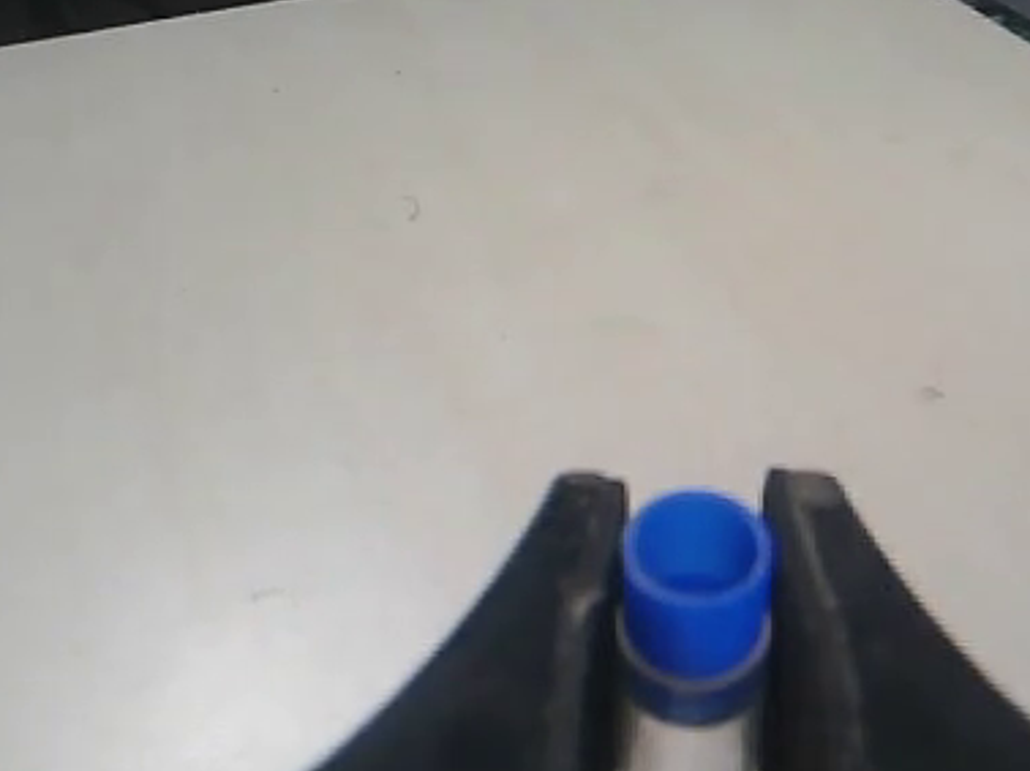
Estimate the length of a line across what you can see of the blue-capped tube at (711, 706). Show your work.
Physical size ≈ 1.0 cm
Endpoints: (627, 703), (758, 709)
Size in the image = √((758 − 627)² + (709 − 703)²) = 131 px
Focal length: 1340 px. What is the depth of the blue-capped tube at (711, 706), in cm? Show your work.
Depth = focal length × physical size ÷ size in the image = 1340 × 1.0 ÷ 131 = 10.2 cm
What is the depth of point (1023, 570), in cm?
36.7
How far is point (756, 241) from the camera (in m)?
0.502
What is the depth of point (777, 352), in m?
0.446
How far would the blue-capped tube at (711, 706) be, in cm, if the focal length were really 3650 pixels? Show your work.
Depth = focal length × physical size ÷ size in the image = 3650 × 1.0 ÷ 131 = 27.9 cm
